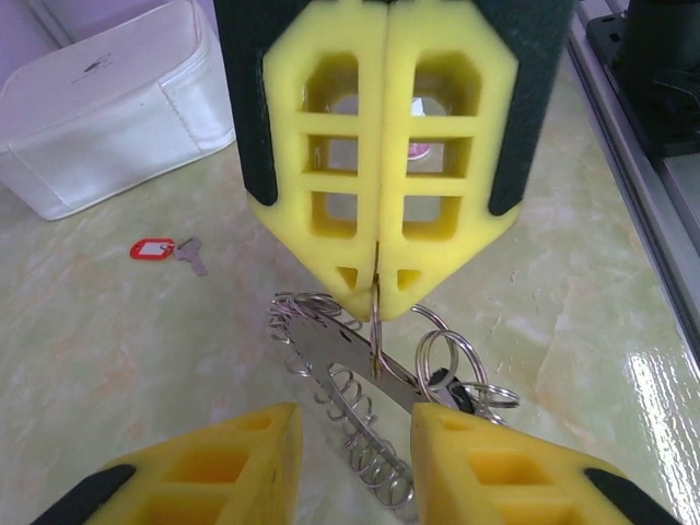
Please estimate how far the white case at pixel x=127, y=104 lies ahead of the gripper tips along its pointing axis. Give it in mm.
Along where the gripper points, the separation between its tips and the white case at pixel x=127, y=104 is 349 mm.

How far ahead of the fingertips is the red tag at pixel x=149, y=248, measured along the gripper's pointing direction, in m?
In the gripper's forward direction, the gap from the tips to the red tag at pixel x=149, y=248 measures 0.268 m.

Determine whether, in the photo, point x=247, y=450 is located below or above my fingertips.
Point x=247, y=450 appears below the fingertips in the photo.

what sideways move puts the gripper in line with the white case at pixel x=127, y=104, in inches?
Centering the tool tip on the white case at pixel x=127, y=104 calls for a sideways translation of 8.5 in to the left.

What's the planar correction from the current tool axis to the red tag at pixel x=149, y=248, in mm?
Aligning the claw with the red tag at pixel x=149, y=248 in the gripper frame takes 186 mm to the left and 104 mm down.

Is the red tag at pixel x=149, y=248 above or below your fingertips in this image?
In the image, the red tag at pixel x=149, y=248 is above the fingertips.

